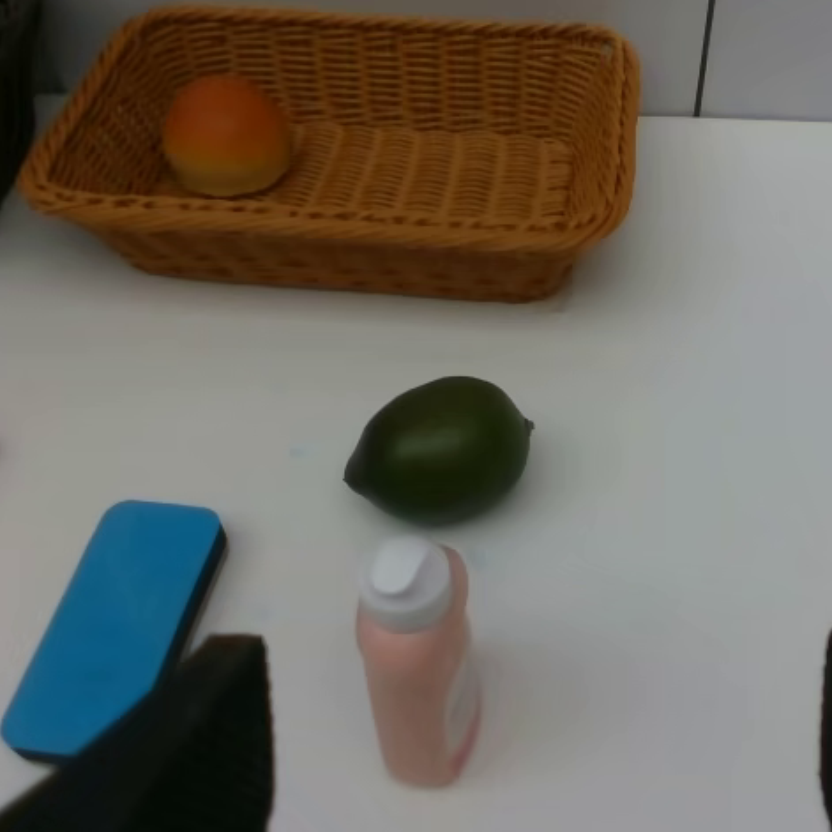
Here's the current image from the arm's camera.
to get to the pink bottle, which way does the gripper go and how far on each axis left: 3.1 centimeters / down: 12.5 centimeters / forward: 16.6 centimeters
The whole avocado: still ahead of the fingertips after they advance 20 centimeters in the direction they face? yes
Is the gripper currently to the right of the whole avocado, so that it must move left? yes
